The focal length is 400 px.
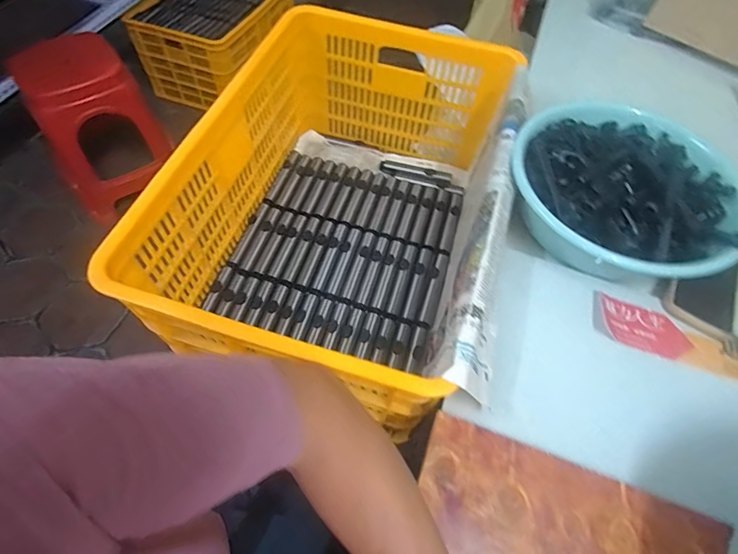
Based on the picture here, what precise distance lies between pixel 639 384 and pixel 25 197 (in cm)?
174.6

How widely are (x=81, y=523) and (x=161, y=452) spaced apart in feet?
0.13

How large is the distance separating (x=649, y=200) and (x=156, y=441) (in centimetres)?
59.6

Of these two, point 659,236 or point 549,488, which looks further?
point 659,236

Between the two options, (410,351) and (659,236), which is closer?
(659,236)

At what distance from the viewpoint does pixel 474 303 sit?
42.6 centimetres

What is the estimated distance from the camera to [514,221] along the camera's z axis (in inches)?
22.17

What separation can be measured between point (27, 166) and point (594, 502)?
1.84m

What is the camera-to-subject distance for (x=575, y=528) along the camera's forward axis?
376 mm

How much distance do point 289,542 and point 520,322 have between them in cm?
38.4

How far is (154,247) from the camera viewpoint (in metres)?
0.53

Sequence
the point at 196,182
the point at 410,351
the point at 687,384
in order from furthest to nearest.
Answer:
1. the point at 410,351
2. the point at 196,182
3. the point at 687,384

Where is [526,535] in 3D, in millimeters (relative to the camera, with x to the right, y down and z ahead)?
(144, 237, 372)

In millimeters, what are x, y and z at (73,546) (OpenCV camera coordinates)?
(-125, 114, 166)

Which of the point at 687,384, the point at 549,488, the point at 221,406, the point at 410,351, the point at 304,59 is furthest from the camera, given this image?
the point at 304,59

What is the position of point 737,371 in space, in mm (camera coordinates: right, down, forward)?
(436, 112, 489)

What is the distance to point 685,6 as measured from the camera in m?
0.83

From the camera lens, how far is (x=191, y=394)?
21.0 cm

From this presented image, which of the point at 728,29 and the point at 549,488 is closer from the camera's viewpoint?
the point at 549,488

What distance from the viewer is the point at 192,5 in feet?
4.98

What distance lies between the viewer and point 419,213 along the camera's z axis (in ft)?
2.53

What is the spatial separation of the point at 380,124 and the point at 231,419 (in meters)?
0.76

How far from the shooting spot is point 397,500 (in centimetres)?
27.9
